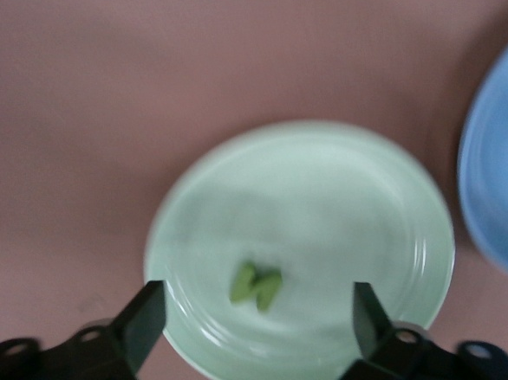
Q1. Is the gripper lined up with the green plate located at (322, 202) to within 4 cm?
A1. Nope.

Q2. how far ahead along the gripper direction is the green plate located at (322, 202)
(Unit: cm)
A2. 6

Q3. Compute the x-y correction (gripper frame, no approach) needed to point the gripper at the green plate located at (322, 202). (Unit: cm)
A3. right by 4, up by 4

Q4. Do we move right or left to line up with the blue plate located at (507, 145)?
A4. right

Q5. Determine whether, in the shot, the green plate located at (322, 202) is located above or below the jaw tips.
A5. Above.

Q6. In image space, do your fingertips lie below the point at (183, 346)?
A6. Nope.

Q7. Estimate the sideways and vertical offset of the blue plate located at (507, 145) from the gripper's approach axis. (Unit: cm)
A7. right by 16, up by 8

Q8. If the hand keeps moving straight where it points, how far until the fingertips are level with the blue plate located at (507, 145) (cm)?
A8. 7

